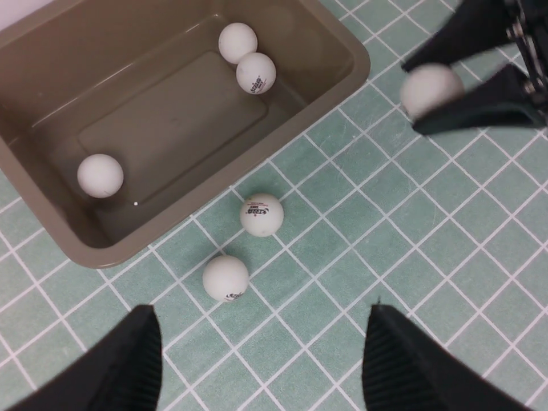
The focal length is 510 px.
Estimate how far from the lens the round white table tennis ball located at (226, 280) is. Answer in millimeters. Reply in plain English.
431 mm from the camera.
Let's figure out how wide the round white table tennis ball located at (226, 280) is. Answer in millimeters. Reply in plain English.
Just about 39 mm.
